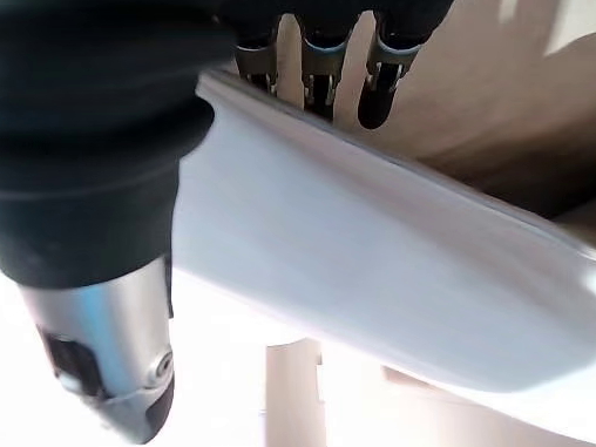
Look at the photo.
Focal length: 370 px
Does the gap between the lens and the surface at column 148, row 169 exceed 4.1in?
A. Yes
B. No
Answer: B
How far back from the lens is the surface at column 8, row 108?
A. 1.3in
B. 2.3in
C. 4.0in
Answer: B
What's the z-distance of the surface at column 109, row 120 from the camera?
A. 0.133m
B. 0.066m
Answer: B
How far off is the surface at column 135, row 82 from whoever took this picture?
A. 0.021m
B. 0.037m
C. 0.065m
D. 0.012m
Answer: C
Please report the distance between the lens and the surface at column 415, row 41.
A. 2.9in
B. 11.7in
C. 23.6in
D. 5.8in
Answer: D
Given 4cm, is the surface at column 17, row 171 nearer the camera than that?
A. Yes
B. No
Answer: B
